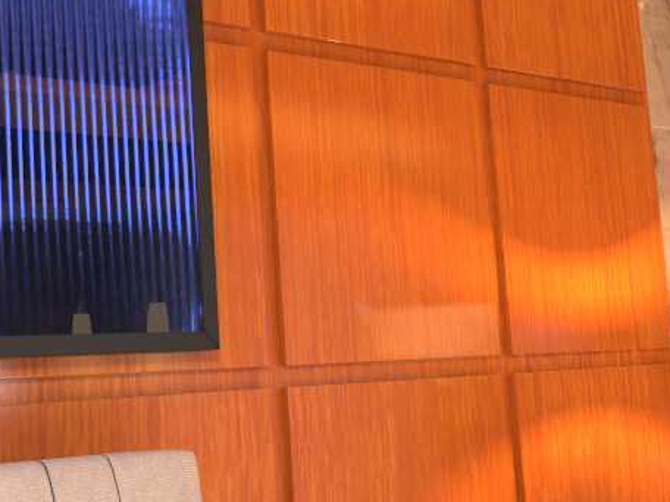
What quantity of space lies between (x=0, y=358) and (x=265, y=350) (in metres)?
0.67

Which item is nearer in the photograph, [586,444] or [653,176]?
[586,444]

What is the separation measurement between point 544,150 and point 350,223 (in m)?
0.82

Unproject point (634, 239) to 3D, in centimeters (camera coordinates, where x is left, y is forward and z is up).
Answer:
(-90, 400, 4)

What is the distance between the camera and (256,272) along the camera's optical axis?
2994 millimetres

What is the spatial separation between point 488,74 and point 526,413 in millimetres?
941

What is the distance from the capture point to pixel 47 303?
2559 millimetres

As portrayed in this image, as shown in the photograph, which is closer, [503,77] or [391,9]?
[391,9]

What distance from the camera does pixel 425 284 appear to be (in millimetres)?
3368

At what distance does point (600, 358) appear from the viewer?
386 cm

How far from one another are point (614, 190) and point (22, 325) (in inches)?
81.8

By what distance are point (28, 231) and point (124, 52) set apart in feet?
1.52

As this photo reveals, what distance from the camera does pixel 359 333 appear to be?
126 inches

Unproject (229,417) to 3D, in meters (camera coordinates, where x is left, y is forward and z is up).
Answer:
(0.23, 2.90, -0.37)

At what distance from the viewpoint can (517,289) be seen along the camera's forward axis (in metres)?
3.61

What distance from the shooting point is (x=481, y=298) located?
11.5ft

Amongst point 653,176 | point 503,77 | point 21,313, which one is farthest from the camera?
point 653,176

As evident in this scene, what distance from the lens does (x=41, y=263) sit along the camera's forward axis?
101 inches

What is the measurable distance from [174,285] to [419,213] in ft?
2.78

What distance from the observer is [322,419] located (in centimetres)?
308

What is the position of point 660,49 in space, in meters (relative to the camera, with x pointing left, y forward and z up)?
(-1.07, 4.31, 0.66)

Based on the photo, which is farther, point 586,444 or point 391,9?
point 586,444

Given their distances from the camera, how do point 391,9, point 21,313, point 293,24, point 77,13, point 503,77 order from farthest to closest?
point 503,77
point 391,9
point 293,24
point 77,13
point 21,313
